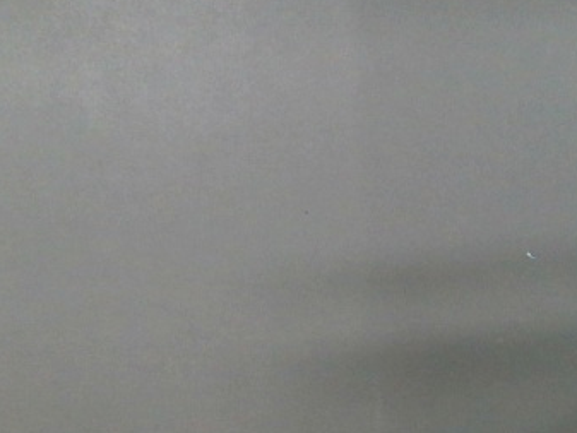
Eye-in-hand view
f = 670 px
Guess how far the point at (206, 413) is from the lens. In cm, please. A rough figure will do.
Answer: 58
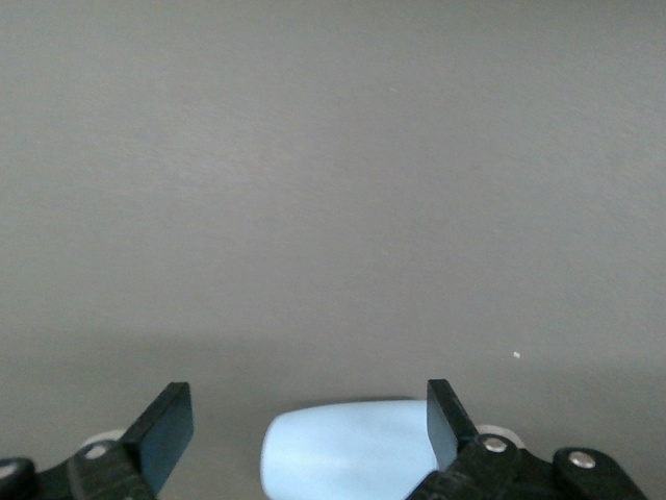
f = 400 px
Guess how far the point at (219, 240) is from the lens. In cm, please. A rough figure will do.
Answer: 31
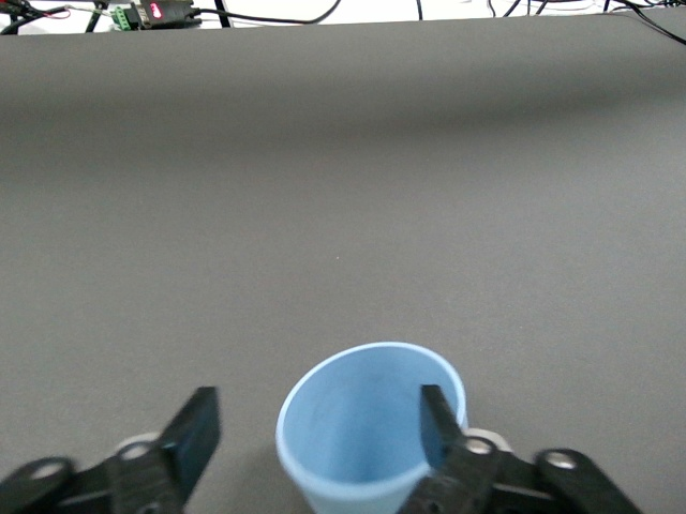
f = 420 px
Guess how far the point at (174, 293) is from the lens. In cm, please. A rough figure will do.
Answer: 29
